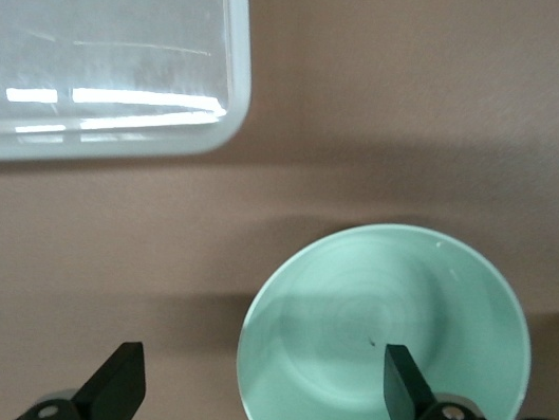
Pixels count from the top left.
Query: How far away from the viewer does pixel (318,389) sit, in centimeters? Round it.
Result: around 21 cm
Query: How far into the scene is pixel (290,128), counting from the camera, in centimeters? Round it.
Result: around 19 cm
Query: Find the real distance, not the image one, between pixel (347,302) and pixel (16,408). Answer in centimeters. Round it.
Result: around 18 cm
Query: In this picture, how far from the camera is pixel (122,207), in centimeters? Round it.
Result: around 20 cm
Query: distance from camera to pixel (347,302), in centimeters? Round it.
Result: around 21 cm
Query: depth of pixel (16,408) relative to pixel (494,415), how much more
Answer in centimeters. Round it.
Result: around 4 cm
